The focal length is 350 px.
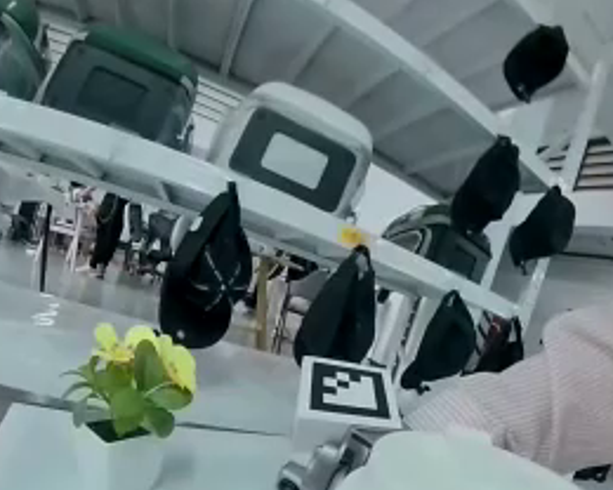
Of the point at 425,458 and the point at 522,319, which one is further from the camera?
the point at 522,319

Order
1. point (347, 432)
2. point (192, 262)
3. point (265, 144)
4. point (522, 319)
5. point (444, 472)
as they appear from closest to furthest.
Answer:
point (444, 472), point (347, 432), point (192, 262), point (265, 144), point (522, 319)

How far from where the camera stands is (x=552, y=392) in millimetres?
188

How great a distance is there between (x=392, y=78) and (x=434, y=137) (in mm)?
255

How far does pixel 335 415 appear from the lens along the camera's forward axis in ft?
0.621

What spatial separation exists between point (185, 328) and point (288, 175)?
0.356 m

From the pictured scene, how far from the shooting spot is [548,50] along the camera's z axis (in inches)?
31.76

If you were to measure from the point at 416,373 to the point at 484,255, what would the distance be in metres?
0.578

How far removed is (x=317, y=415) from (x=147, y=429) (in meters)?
0.201

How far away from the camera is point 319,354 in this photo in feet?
2.093

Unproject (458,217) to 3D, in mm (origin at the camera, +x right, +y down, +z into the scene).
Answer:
(348, -79, 822)

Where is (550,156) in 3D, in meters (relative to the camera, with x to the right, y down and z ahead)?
(2.821, -1.301, 3.858)

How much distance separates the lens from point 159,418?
0.992 feet

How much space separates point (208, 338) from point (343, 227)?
319mm

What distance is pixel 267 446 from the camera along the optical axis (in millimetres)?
479

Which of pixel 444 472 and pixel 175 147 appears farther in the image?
pixel 175 147

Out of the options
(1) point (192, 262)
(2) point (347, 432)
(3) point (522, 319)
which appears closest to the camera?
(2) point (347, 432)

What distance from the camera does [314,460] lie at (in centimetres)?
19.1

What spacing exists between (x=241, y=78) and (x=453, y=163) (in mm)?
731

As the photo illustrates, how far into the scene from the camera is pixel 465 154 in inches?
42.22

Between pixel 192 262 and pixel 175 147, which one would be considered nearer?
pixel 192 262

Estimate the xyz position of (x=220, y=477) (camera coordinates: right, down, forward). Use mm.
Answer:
(-116, 246, 367)

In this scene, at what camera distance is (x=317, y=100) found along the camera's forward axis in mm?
830
